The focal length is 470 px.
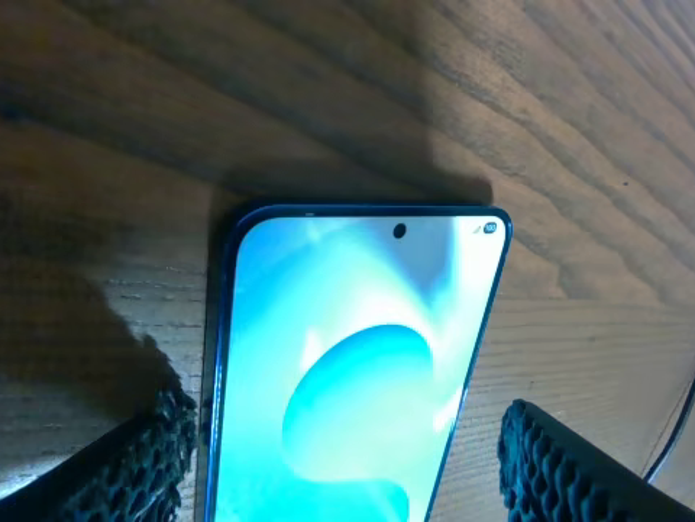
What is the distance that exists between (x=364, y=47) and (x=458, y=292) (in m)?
0.061

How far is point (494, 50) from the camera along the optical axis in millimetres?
108

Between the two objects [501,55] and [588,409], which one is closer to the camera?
[501,55]

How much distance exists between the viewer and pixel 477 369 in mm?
154

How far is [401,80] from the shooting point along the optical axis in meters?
0.097

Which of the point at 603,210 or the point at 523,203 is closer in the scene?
the point at 523,203

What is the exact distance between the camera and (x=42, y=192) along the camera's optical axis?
0.069 m

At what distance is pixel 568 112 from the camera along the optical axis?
132 mm

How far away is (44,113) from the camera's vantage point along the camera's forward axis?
66 millimetres

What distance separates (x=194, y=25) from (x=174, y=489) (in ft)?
0.295

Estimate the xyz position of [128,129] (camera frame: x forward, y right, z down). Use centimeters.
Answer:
(7.2, -3.4, -2.0)

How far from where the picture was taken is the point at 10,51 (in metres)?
0.061

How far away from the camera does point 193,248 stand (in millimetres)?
85

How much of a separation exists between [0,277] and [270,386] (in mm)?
51

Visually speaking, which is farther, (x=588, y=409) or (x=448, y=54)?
(x=588, y=409)

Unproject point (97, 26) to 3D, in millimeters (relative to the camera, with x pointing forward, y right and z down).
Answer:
(65, -35, -33)

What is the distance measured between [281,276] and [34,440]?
0.171ft
